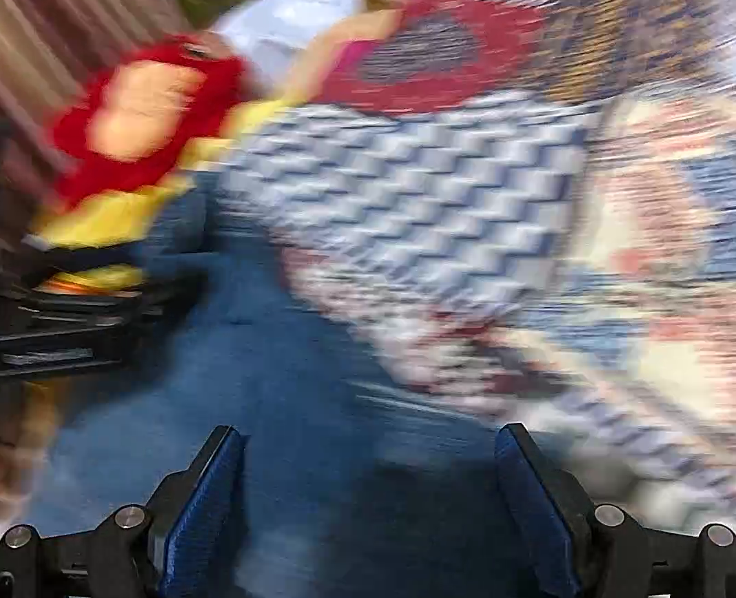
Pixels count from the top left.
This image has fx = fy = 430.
Q: Which object has the greater depth, the point at column 718, row 209 or the point at column 351, row 141?
[1] the point at column 718, row 209
[2] the point at column 351, row 141
A: 2
Q: how far is it the point at column 639, row 221 to the point at column 309, row 129
[1] 14.1 inches
[2] 8.1 inches
A: 2
Q: How far back from the lens is the point at column 686, row 255?
[1] 5.6 inches
[2] 2.8 inches
A: 1
Q: The point at column 126, row 1 — depth?
[1] 12.8 inches
[2] 23.0 inches
[3] 41.2 inches
[4] 7.2 inches
A: 3
Q: For this image, determine the depth of the point at column 639, row 221.
[1] 6.2 inches
[2] 9.9 inches
A: 1
Q: Let me know the depth of the point at column 309, row 129.
[1] 2.3 inches
[2] 10.4 inches
[3] 4.9 inches
[4] 22.4 inches
A: 2
Q: Has the point at column 151, row 83 got more than 30 inches of space between it and the camera?
[1] Yes
[2] No
A: 2
Q: In the actual world, the point at column 126, row 1 is how far from the point at column 351, row 141?
[1] 104.9 inches
[2] 59.8 inches
A: 2
